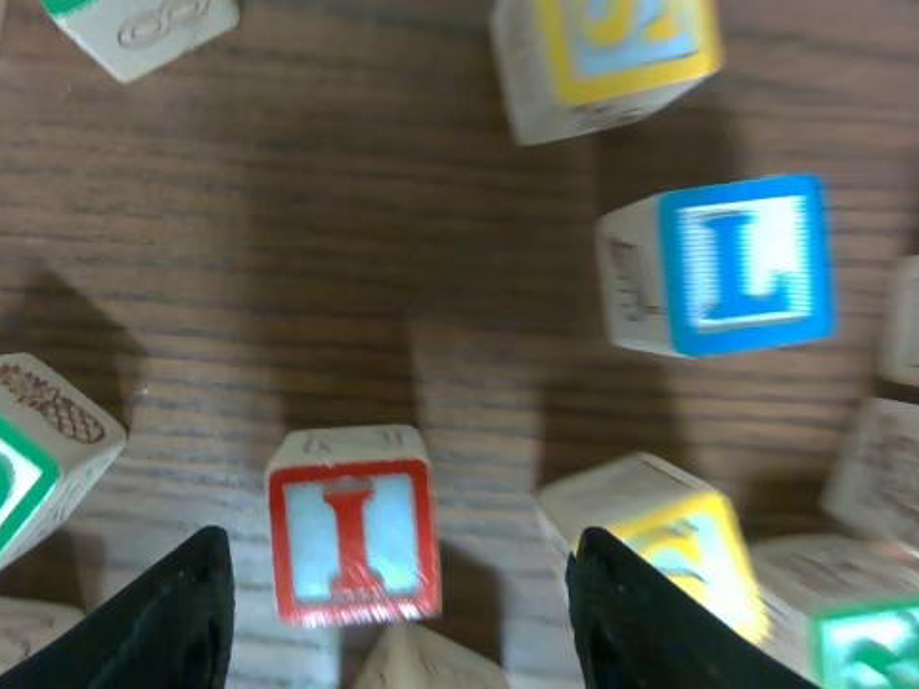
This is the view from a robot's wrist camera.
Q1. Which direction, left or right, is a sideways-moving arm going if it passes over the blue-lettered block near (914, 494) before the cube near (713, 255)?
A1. left

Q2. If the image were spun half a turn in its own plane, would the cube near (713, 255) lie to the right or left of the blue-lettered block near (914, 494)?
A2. right

